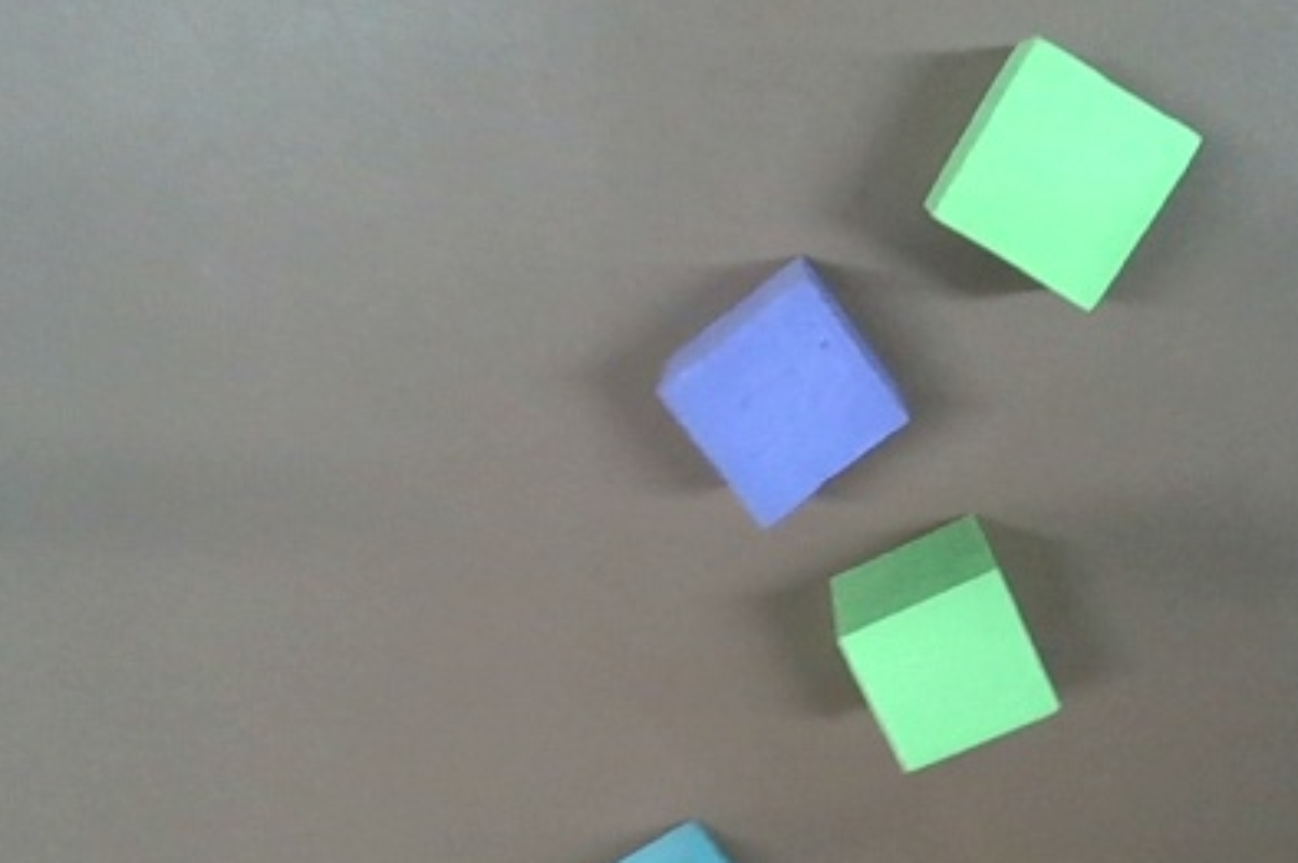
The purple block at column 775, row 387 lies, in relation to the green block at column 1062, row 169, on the left side of it in the image.
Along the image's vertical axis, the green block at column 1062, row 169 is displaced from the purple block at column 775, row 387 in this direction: up.
